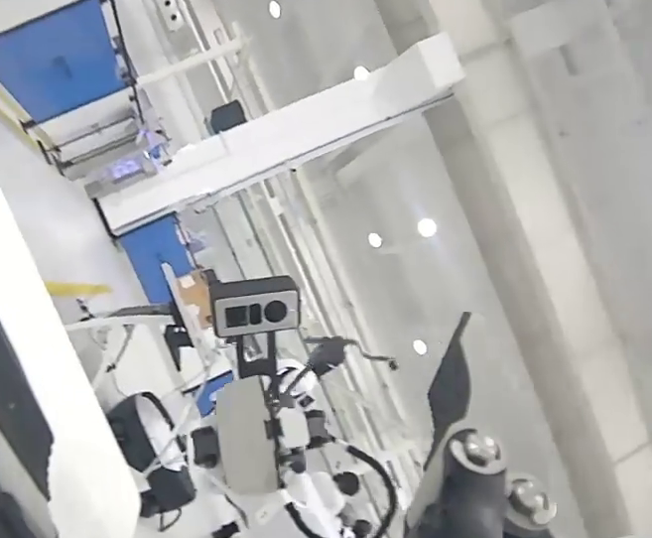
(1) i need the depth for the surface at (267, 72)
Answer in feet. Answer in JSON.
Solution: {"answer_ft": 18.9}
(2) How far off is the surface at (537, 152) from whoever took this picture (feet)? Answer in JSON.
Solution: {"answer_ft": 14.4}
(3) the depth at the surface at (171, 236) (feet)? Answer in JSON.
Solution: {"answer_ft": 16.8}
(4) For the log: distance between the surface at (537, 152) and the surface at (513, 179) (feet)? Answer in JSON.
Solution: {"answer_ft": 1.0}
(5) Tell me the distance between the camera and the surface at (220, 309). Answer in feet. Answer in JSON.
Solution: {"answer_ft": 1.1}
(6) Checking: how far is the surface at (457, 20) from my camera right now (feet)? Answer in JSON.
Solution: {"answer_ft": 13.9}
